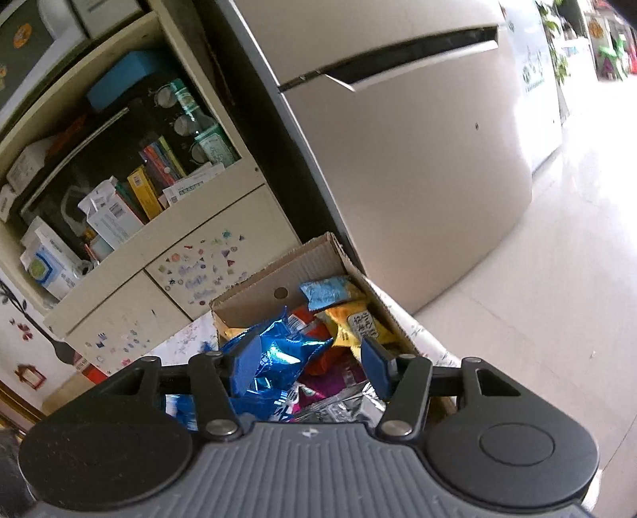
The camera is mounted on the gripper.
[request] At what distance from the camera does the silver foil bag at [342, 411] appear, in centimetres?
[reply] roughly 20.8 centimetres
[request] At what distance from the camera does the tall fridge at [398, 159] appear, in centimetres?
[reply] roughly 44.9 centimetres
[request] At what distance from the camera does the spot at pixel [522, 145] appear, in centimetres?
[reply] roughly 56.9 centimetres
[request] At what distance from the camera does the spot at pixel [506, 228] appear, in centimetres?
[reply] roughly 67.1 centimetres
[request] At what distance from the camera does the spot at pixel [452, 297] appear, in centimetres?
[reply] roughly 66.4 centimetres
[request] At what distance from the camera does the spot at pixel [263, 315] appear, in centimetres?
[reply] roughly 40.2 centimetres
